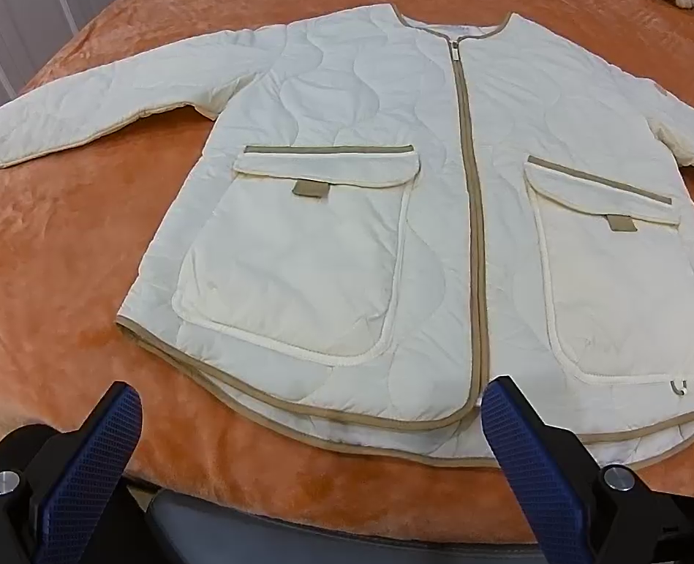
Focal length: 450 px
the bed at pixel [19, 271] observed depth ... 13.6 in
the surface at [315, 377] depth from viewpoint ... 11.1 in
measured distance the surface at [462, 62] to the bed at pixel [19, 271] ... 21.3 in
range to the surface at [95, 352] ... 12.0 in
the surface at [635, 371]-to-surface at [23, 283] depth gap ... 2.6 in
